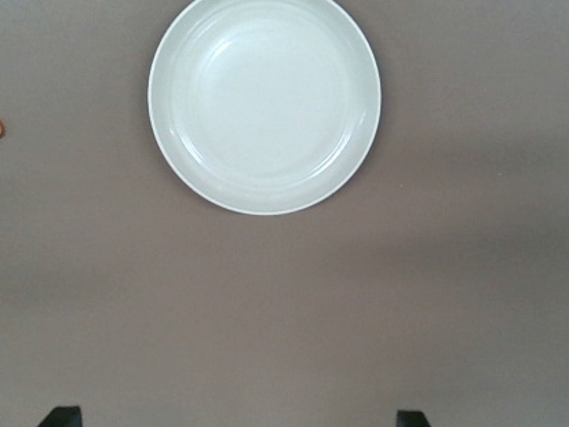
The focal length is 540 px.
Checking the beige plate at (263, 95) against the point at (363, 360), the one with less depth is the beige plate at (263, 95).
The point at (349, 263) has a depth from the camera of 52.5 cm.
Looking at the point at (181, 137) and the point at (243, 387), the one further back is the point at (243, 387).
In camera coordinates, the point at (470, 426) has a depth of 58.7 cm.
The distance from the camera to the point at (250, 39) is 45.6 cm.
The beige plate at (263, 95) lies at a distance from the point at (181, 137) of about 8.2 cm.
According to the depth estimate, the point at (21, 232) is 51.1 cm from the camera.
